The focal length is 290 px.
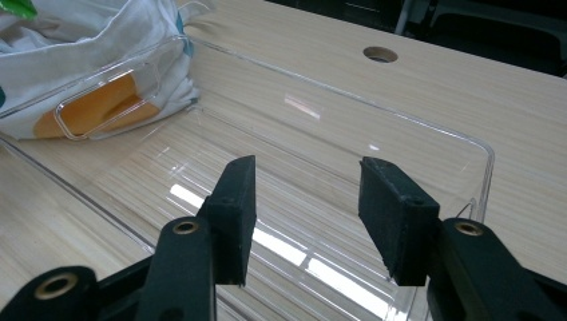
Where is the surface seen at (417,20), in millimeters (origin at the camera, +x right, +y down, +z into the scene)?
(659, -682, 1411)

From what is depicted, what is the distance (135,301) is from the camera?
0.205 ft

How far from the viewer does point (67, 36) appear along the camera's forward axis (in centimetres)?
37.0

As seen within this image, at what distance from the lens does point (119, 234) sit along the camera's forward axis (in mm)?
207

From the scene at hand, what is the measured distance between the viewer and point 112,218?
21.5 centimetres

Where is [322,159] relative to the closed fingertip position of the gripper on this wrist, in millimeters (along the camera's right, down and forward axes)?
(28, -7, 153)

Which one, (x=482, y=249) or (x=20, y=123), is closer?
(x=482, y=249)

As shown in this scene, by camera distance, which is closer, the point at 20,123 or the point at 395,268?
the point at 395,268

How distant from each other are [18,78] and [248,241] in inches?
8.91

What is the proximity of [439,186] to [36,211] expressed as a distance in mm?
321

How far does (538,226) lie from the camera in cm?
22.6

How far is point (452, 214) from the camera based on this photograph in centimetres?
23.0

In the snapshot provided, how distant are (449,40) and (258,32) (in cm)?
77.7

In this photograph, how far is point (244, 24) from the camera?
465 millimetres

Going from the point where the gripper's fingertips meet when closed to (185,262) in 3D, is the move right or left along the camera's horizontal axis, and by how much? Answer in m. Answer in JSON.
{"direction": "left", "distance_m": 0.028}

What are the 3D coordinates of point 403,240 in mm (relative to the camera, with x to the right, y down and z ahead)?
(31, 20, 74)

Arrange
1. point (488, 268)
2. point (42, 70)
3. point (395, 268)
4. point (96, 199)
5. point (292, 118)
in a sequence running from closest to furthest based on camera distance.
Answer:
point (488, 268)
point (395, 268)
point (42, 70)
point (96, 199)
point (292, 118)

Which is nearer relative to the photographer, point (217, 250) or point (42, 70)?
point (217, 250)

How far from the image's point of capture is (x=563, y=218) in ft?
0.76

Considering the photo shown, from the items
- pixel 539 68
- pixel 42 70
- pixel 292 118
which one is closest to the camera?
pixel 42 70

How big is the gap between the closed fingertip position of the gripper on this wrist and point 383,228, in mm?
38

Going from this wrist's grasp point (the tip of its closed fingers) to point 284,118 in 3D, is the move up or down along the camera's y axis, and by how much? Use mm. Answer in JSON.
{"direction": "up", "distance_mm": 50}

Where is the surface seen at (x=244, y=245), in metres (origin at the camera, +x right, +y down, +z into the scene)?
(-0.010, 0.023, 0.077)

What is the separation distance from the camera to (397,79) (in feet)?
1.21

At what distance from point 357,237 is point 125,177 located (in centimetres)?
19.4

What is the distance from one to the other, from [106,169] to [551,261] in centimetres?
35.0
